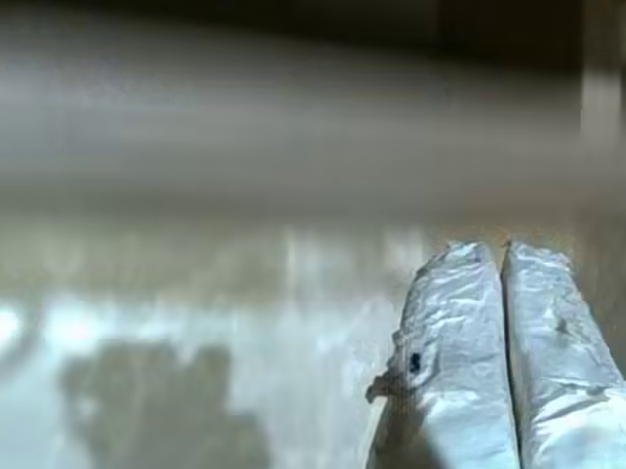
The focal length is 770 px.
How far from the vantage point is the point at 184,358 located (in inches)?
23.99

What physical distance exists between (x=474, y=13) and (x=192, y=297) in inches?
13.43

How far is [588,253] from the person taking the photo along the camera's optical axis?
46.2cm

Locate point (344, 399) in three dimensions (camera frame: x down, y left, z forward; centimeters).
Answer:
(13.9, -2.8, 64.4)

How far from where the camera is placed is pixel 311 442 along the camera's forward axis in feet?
2.071

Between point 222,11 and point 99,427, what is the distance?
346mm

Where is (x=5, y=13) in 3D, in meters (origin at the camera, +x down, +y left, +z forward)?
(-0.089, 0.123, 0.345)

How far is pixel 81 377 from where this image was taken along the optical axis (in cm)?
58.6

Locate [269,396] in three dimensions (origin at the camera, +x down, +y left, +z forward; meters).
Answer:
(0.132, 0.034, 0.625)

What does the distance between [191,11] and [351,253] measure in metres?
0.326

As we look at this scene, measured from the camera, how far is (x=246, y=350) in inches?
24.55

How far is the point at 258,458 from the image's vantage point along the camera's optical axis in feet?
2.025

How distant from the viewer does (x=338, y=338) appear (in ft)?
2.127

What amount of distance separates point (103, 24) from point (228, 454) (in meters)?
0.365

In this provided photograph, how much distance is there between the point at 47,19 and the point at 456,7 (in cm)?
18.2

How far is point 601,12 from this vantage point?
0.287m

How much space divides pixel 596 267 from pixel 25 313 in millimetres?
398

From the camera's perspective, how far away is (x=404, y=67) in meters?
0.395
